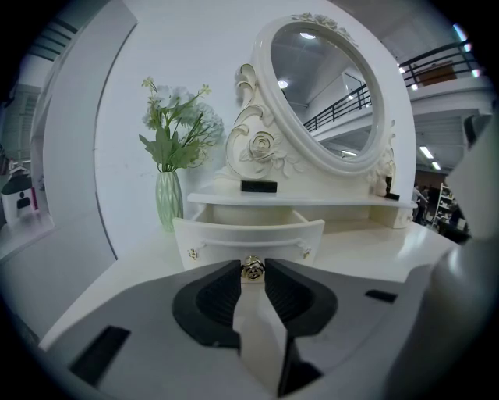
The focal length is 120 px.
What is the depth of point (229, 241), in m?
0.109
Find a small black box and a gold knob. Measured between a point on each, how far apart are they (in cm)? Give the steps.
Small black box: pixel (258, 185), depth ≈ 19.8 cm
Gold knob: pixel (252, 269), depth ≈ 9.9 cm
Offset across the image ≈ 9.0 cm
Depth offset = 19.8 − 9.9 = 9.9 cm
Distance = √(offset across the image² + depth offset²) = √(9.0² + 9.9²) = 13.4 cm
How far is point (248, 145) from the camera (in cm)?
25.8
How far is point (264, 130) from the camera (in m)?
0.260
